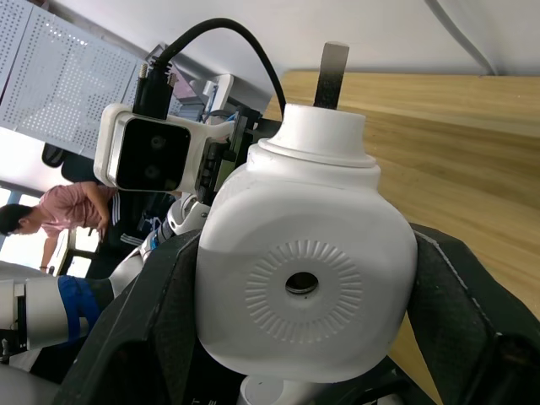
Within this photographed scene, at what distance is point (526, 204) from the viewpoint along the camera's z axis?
27.3cm

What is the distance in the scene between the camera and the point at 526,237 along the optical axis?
0.875 feet

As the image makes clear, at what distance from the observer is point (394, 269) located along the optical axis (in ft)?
0.263

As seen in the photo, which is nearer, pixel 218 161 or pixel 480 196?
pixel 218 161

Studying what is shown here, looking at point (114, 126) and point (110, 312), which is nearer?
point (110, 312)

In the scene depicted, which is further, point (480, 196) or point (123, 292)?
point (480, 196)

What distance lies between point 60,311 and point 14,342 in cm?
3.7

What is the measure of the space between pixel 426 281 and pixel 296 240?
34 millimetres

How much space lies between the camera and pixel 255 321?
0.085 meters

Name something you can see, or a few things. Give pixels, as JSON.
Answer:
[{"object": "person", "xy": [50, 224]}]

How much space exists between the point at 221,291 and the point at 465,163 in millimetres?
324

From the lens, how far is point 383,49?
401mm

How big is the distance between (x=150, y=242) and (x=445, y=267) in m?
0.323

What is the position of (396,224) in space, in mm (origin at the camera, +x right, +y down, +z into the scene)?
(31, 5, 80)

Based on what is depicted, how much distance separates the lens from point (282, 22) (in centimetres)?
46.2

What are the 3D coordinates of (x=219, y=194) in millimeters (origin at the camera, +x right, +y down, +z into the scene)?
(-14, -2, 91)

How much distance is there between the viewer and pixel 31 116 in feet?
3.968

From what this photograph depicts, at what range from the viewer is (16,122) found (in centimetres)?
119.8
